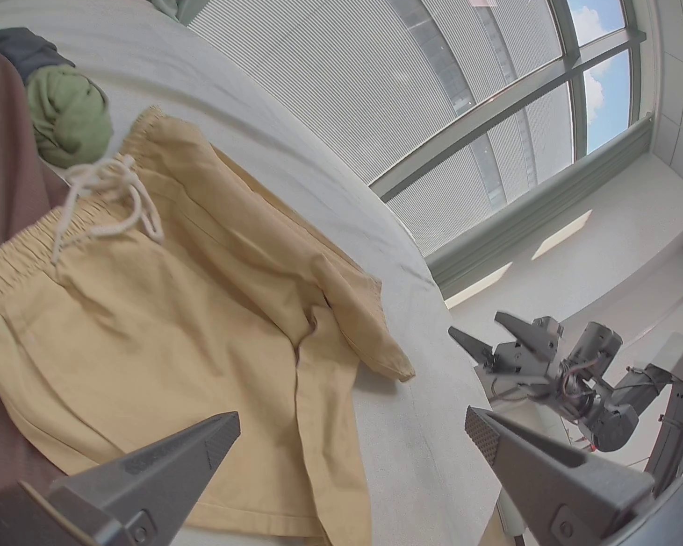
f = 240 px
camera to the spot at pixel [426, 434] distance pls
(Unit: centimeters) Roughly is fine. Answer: Approximately 34 cm
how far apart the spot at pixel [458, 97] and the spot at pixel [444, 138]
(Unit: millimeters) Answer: Approximately 257 mm
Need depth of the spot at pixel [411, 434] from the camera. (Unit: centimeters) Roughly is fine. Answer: Approximately 31 cm
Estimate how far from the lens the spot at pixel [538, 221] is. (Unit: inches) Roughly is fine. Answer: Approximately 64 in
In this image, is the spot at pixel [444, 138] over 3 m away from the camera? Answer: No
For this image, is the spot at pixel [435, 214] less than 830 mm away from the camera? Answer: No
